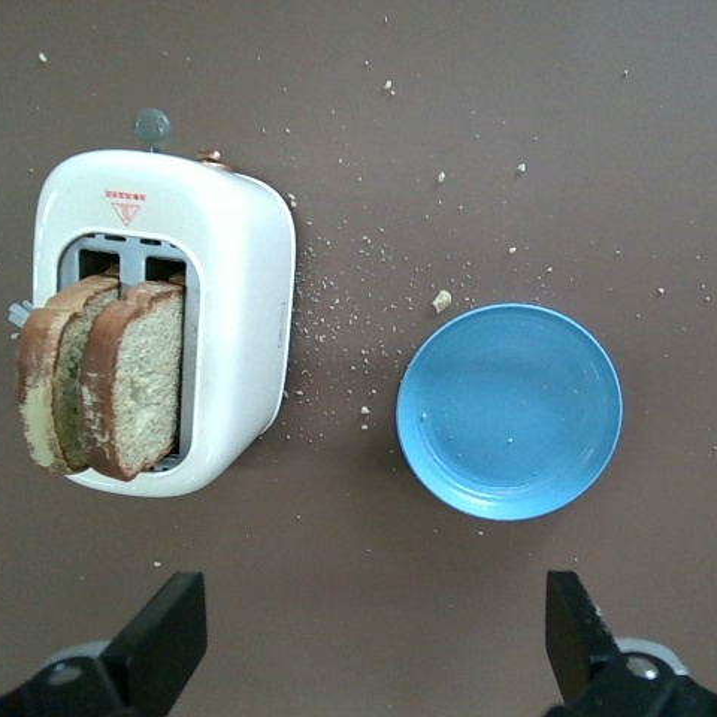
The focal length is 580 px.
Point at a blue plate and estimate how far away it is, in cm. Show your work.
Pixel: (510, 395)
Edges: (398, 412), (622, 412)
Apparent span = 622 − 398 = 224 px
True span ≈ 19.6 cm
Depth = focal length × true span / apparent span = 580 × 19.6 / 224 = 50.8 cm
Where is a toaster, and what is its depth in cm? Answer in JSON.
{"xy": [159, 215], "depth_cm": 34.2}
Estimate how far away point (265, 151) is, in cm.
48.7
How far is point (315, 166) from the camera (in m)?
0.490
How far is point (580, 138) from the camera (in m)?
0.481
